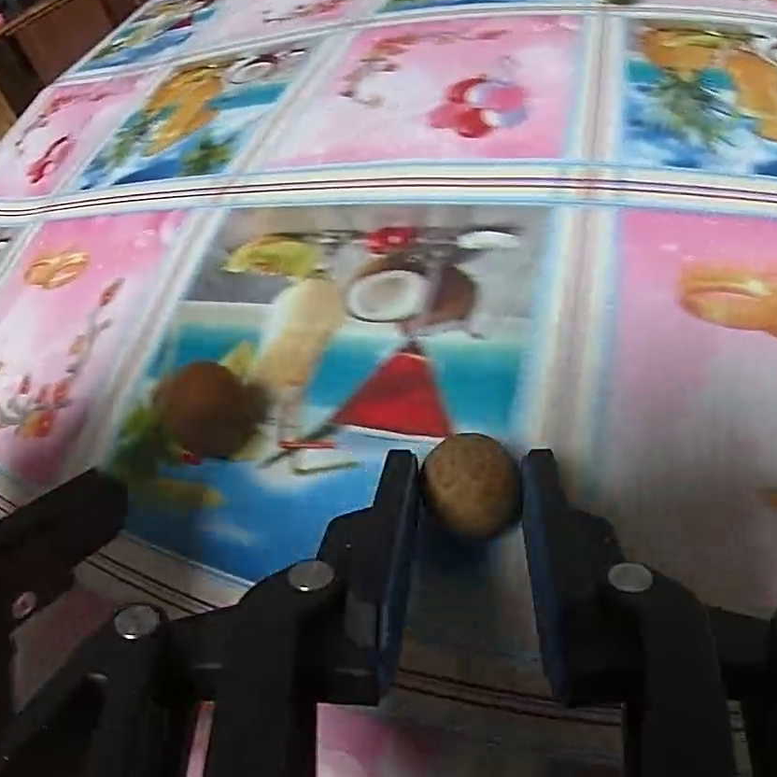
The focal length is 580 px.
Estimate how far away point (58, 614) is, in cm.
12.4
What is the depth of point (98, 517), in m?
0.100
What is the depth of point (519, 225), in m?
0.176
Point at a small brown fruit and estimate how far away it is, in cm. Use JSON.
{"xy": [469, 470], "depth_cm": 11.2}
